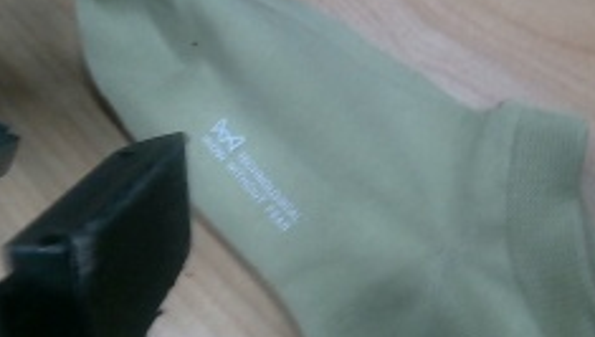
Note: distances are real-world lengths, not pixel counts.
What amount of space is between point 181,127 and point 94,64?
41 millimetres

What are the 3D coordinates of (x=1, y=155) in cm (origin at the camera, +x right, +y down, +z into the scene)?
(-5.8, -0.3, 11.4)

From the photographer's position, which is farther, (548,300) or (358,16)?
(358,16)

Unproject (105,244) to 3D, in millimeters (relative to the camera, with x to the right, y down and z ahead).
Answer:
(-23, 9, 70)

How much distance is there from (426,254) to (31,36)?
0.171 meters

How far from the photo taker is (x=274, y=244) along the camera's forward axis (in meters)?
0.164

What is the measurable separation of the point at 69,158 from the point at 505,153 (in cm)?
14.0

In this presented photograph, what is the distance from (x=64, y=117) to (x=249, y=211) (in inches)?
3.13

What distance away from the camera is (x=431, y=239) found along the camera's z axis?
0.155 m

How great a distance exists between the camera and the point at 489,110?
0.160 m

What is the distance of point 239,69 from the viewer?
0.184m

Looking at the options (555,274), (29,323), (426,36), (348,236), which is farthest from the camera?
(426,36)

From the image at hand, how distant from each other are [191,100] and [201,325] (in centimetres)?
7.4

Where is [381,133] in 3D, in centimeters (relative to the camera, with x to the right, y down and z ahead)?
(2.7, -1.1, 17.3)

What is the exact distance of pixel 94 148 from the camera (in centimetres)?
19.2

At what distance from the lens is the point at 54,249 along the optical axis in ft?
0.212

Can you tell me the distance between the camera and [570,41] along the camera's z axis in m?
0.175

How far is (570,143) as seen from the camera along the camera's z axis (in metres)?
0.138

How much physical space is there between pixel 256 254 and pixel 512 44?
0.356 ft

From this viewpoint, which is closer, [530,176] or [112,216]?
[112,216]

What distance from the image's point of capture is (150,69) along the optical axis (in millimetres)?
196

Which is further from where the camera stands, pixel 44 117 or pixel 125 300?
pixel 44 117

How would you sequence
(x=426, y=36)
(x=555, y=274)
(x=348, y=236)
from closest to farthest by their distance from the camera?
(x=555, y=274) → (x=348, y=236) → (x=426, y=36)
